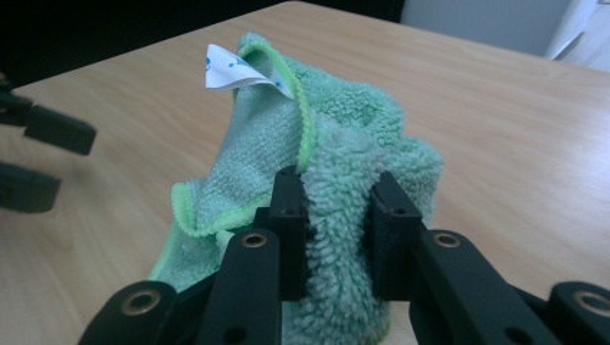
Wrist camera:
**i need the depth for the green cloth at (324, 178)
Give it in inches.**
Roughly 3.5 inches.

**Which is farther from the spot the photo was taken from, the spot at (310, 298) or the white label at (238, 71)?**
The white label at (238, 71) is more distant.

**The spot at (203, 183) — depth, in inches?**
About 5.7 inches.

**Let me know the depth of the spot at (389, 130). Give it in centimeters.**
I'd say 11.0 centimeters.

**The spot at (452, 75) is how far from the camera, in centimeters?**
Close to 35.7 centimeters.

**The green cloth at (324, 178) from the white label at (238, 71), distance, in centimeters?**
The distance is about 5.2 centimeters.

